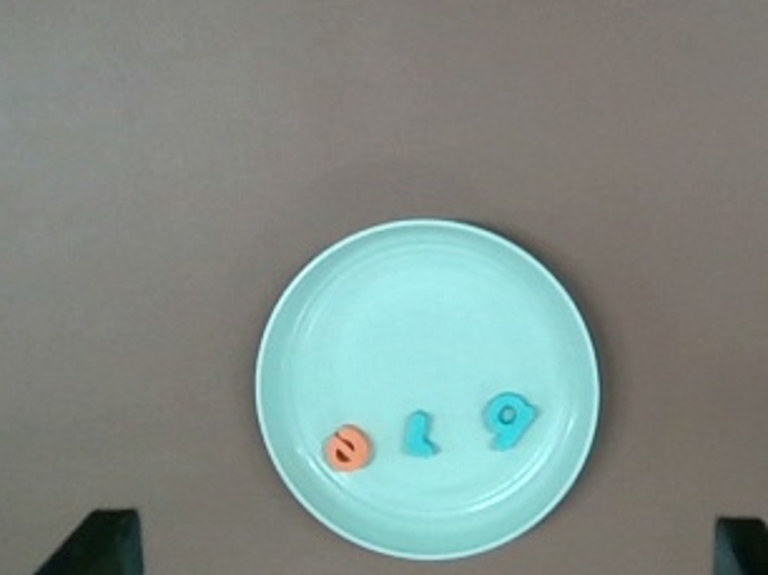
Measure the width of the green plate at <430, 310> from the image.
about 20.0 cm
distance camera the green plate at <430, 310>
about 57.7 cm
